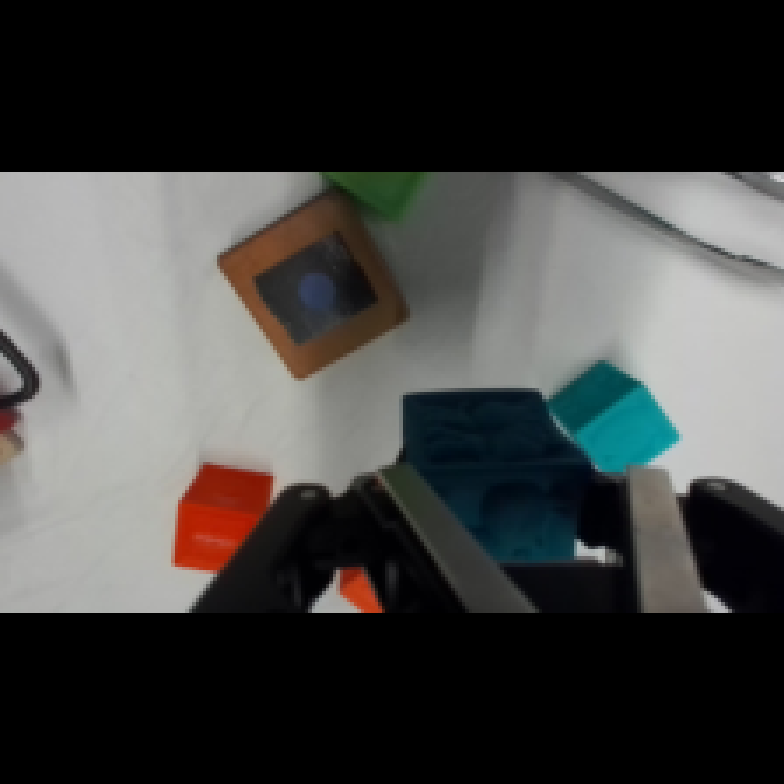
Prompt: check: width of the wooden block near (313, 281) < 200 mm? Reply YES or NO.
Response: YES.

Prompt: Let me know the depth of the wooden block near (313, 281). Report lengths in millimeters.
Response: 261 mm from the camera.

